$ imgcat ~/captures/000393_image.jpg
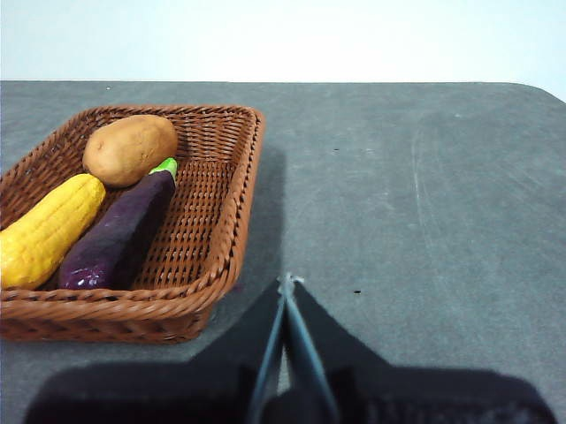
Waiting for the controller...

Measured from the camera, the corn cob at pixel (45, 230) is 26.8 cm away.
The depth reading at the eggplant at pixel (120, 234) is 26.6 cm.
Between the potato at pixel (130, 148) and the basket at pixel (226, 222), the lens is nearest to the basket.
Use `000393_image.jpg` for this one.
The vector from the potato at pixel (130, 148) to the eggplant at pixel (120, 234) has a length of 12.3 cm.
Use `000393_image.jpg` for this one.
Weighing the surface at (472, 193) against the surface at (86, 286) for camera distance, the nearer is the surface at (86, 286).
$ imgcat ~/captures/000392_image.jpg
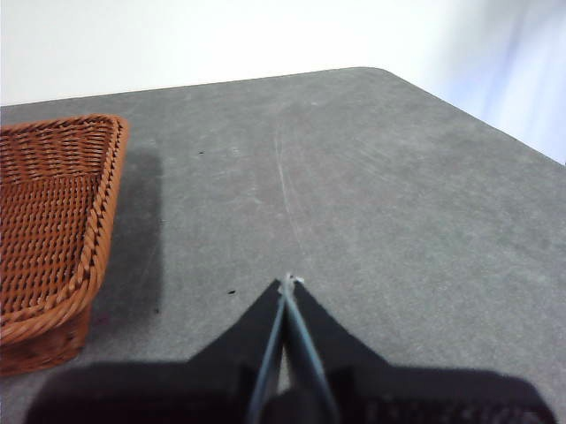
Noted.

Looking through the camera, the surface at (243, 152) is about 48.6 cm away.
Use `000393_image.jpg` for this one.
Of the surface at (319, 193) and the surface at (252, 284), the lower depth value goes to the surface at (252, 284).
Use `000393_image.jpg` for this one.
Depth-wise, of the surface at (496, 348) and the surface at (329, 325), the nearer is the surface at (329, 325).
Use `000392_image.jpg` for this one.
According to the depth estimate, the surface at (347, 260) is 32.2 cm from the camera.
